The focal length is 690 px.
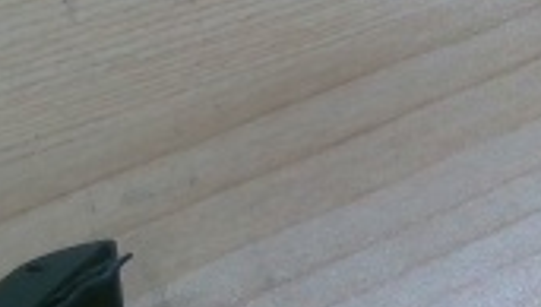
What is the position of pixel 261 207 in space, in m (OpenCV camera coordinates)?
(-0.001, 0.009, 0.113)

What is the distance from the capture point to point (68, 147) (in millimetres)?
124

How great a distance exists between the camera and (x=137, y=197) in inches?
4.59

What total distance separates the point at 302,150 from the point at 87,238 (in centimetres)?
3.8

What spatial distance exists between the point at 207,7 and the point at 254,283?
0.192 feet

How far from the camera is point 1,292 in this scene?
0.07 metres

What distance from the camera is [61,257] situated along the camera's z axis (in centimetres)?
8.3

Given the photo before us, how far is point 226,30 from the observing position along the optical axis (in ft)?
0.44

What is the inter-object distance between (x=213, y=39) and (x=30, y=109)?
1.37 inches

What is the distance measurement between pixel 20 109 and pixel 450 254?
0.08 m

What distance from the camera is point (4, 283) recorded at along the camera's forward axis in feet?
0.25

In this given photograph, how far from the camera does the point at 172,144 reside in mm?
122

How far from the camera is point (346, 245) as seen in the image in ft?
0.35

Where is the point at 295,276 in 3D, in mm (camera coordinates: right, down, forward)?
(4, 19, 105)

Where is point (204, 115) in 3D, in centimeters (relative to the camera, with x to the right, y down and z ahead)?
(-1.1, -0.6, 12.4)

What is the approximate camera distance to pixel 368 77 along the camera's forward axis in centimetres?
12.4

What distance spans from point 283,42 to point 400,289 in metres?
0.05

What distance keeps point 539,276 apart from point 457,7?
0.06 metres
